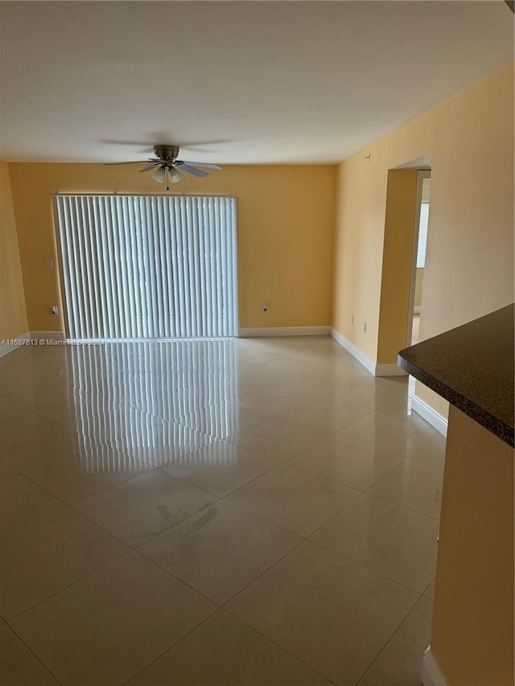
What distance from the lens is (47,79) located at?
9.18ft

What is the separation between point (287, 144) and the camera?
4.86 meters

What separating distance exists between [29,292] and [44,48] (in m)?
4.69

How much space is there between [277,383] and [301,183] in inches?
125

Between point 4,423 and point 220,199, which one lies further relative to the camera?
point 220,199

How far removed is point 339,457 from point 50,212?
5247mm

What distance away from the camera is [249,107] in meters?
3.44

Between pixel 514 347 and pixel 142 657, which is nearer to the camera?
pixel 514 347

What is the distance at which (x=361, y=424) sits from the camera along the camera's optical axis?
12.0 ft

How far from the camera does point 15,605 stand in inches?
73.9

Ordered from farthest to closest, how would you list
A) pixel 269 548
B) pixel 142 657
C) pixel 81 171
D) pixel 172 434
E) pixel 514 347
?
pixel 81 171 → pixel 172 434 → pixel 269 548 → pixel 142 657 → pixel 514 347

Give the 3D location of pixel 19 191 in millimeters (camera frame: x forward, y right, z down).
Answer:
(6156, -3181, -2035)

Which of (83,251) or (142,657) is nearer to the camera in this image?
(142,657)

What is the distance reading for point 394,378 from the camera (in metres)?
4.86

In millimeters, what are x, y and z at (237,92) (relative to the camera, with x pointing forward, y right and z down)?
(3070, -132, -1675)

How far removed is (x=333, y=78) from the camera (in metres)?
2.81

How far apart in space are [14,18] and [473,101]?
8.79 feet

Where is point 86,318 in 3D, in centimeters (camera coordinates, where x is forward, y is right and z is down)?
(653, -243, -34)

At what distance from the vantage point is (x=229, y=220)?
21.1 feet

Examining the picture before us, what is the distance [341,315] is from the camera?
6312mm

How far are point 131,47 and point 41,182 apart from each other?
446 centimetres

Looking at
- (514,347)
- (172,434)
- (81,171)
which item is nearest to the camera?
(514,347)

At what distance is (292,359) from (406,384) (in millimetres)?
1463
